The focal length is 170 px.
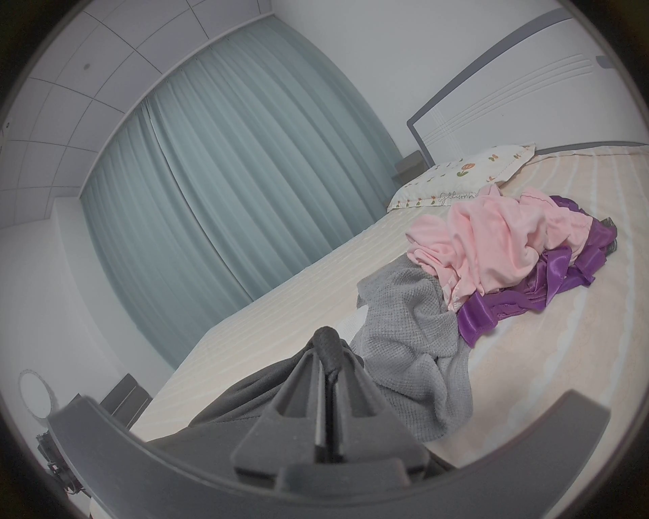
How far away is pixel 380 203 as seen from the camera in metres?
1.368

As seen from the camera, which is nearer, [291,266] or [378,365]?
[378,365]

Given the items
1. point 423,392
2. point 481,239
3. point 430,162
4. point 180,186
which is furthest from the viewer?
point 180,186

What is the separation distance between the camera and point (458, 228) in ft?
0.506

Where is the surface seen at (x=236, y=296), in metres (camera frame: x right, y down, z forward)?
(-0.755, 0.315, 1.373)

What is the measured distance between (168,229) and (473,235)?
6.193 ft

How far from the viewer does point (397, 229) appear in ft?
2.215

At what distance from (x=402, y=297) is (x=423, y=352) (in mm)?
53

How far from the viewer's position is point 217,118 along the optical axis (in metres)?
1.044

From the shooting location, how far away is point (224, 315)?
1403mm

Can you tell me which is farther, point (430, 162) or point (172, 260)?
point (172, 260)

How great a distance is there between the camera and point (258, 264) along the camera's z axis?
4.386ft

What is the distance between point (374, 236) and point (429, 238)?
2.001ft

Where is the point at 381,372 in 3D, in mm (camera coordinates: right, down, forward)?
(50, 100, 135)

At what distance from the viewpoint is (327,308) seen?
0.440m

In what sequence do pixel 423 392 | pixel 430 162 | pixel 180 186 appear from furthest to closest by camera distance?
pixel 180 186 → pixel 430 162 → pixel 423 392

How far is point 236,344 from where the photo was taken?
1.861ft

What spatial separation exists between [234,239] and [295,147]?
0.855 metres

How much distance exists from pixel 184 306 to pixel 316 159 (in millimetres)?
1778

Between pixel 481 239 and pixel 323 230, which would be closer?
pixel 481 239

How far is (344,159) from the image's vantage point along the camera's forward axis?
125.5 centimetres

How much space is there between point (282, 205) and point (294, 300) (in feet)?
2.848

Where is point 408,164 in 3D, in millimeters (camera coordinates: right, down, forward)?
(648, -739, 1179)
